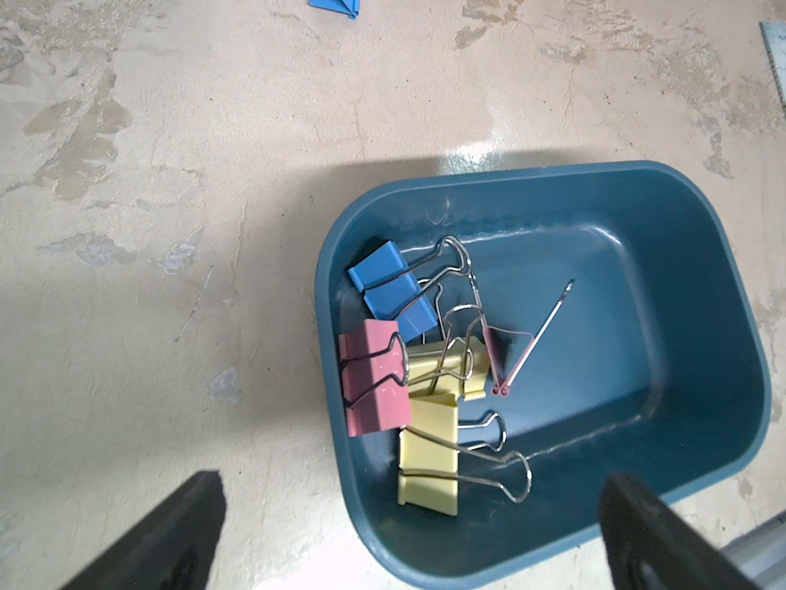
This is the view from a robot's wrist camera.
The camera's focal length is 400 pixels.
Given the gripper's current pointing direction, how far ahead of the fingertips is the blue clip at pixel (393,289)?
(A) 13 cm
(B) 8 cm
(A)
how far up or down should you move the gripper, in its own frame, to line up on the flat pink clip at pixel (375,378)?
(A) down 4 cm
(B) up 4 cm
(A)
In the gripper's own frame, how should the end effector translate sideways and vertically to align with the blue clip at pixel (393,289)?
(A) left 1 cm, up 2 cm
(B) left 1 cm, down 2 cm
(B)
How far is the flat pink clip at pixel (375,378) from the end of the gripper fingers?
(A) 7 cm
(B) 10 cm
(B)
